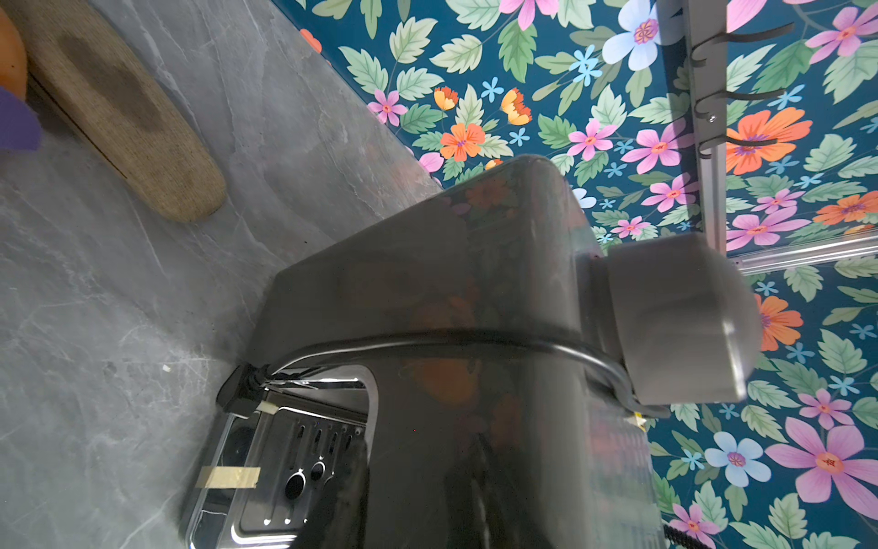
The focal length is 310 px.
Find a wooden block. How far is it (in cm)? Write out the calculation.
Position in the image: (96, 83)
Edge pixels: (77, 132), (146, 71)
Apparent size = √((146 - 77)² + (132 - 71)²) = 92 px
Physical size ≈ 6.3 cm
Depth = focal length · physical size / apparent size = 310 · 6.3 / 92 = 21.2 cm
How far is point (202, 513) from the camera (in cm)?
22.0
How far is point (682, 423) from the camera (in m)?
0.680
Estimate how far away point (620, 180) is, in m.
0.571
